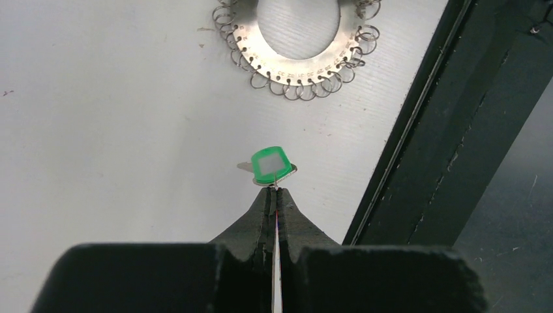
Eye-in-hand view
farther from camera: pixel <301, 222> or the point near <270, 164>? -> the point near <270, 164>
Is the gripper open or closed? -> The gripper is closed or very nearly closed.
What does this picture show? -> A dark gripper points across a pale surface toward a small green-edged object, with a flat metal ring carrying many small wire loops beyond it and a dark structure on the right.
